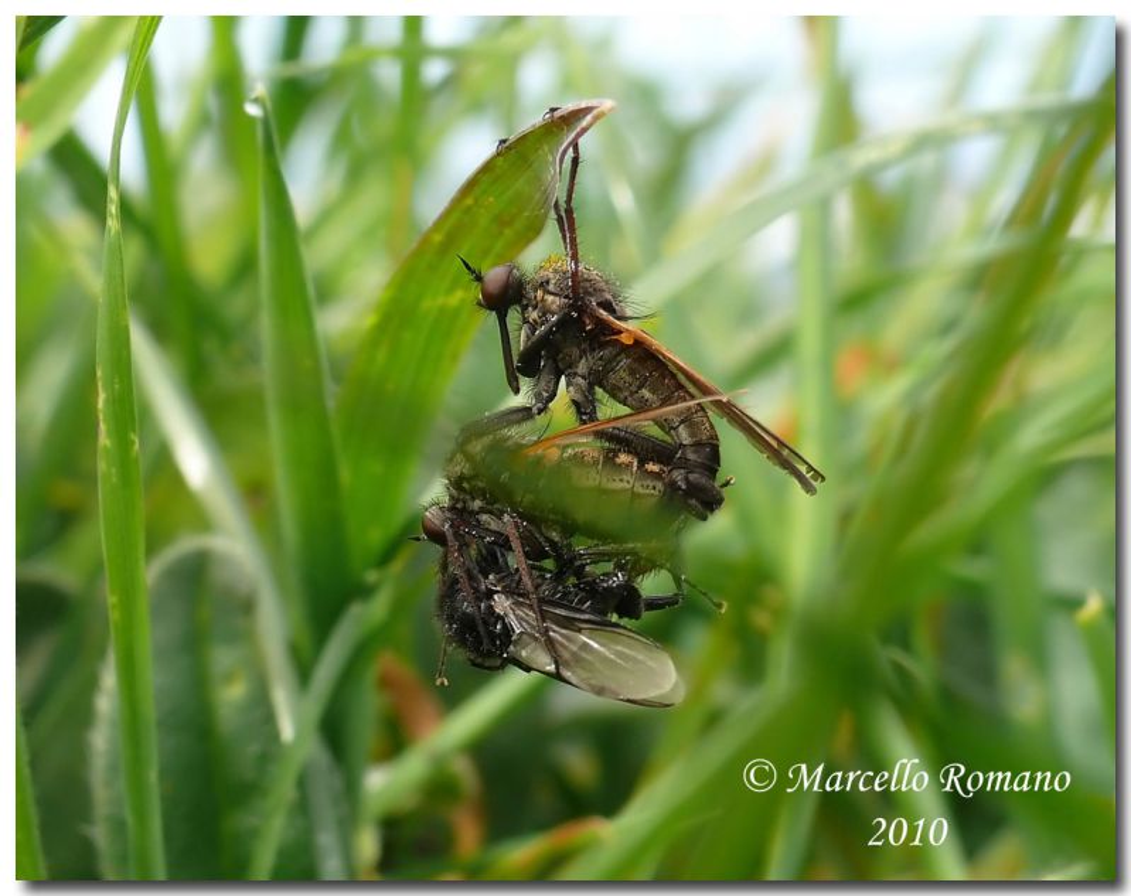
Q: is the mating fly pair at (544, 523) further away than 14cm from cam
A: No.
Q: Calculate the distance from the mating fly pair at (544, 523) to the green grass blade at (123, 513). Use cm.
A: 1.5cm.
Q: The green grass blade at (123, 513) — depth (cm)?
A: 6.9cm.
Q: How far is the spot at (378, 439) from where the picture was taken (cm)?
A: 7.8cm.
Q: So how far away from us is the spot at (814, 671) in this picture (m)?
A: 0.054m.
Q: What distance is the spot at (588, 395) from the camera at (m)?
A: 0.068m.
